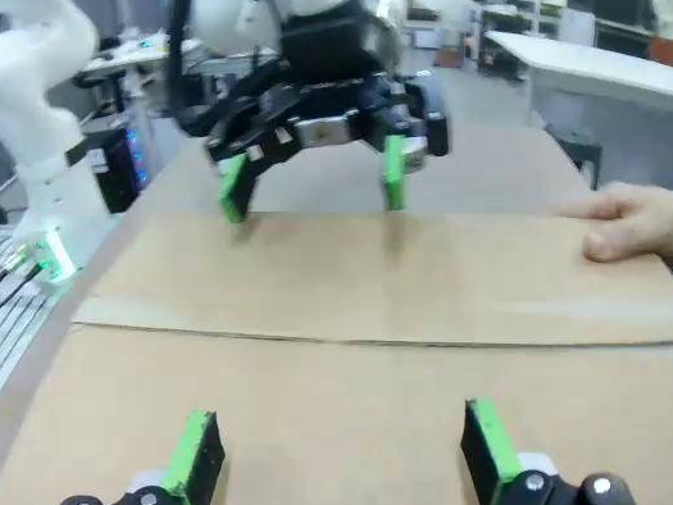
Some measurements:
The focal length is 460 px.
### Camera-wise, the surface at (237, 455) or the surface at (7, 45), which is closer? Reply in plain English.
the surface at (237, 455)

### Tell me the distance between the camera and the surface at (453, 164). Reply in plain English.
About 60.0 centimeters.

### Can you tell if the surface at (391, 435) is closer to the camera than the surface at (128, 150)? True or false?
True.

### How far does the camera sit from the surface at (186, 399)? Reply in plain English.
The depth is 17.9 centimeters.

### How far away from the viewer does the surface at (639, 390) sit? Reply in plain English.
Estimated at 17.0 centimeters.

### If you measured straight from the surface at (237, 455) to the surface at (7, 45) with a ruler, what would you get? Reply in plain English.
It's about 55.6 centimeters.

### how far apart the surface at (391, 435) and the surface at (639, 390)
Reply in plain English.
It's about 11.6 centimeters.

